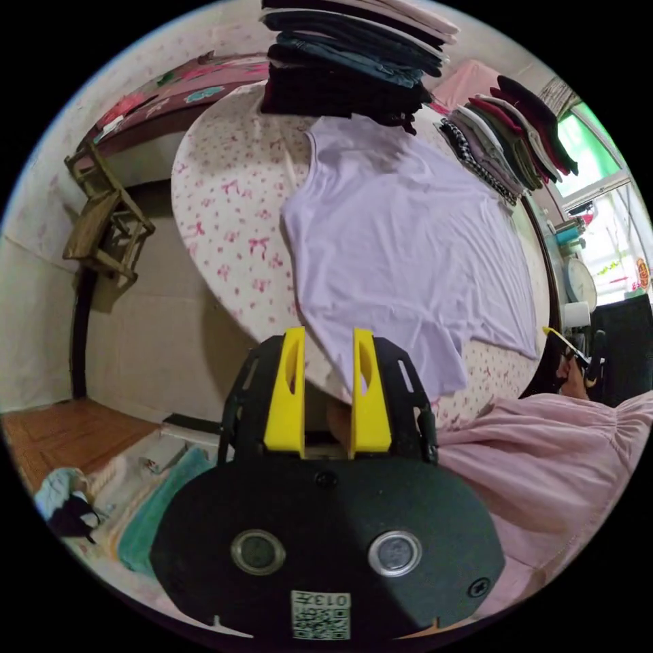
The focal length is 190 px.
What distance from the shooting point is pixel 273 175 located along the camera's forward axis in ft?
0.80

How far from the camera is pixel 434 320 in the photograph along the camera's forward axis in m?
0.28

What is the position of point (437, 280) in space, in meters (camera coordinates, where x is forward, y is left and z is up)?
(0.288, -0.184, 0.085)

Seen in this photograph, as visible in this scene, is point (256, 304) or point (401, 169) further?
point (401, 169)

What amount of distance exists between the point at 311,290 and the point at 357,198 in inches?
7.12

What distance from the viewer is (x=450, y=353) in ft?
0.92

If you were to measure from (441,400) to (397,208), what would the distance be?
336 mm

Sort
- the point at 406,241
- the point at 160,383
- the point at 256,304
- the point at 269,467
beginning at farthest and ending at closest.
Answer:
the point at 160,383 > the point at 406,241 > the point at 256,304 > the point at 269,467

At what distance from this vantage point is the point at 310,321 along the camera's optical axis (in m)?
0.23

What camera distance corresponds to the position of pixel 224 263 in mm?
216

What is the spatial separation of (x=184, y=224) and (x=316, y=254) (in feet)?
0.67

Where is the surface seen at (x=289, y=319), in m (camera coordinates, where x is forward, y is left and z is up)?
(0.229, 0.049, 0.014)

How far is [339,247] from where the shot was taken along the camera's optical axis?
25.3 centimetres

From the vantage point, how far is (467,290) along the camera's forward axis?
0.31m

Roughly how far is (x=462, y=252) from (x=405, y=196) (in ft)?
0.53

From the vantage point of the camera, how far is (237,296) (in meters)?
0.22

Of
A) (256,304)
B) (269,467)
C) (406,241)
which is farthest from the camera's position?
(406,241)

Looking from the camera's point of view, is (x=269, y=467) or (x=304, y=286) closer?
(x=269, y=467)

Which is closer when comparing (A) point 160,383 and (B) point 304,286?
(B) point 304,286

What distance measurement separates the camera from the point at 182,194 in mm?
206

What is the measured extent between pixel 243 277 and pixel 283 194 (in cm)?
14.9

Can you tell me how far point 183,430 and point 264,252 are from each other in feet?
3.22

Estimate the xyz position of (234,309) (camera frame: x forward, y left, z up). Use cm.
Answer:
(21.5, 11.6, 2.6)
